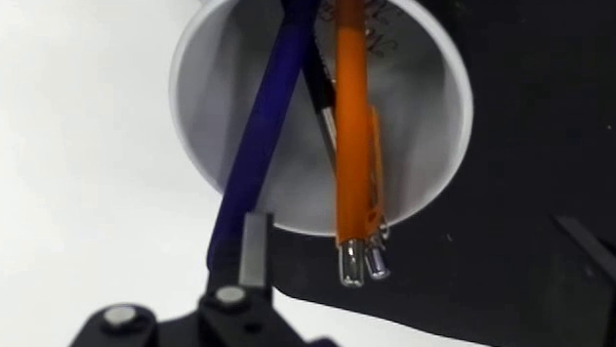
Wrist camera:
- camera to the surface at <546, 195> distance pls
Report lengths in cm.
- 31.2 cm.
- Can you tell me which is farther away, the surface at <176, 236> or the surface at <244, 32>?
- The surface at <176, 236>.
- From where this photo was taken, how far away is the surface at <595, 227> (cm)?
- 31.7 cm.
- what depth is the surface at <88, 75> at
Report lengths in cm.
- 31.8 cm.
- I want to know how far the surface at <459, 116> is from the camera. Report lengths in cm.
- 18.9 cm.
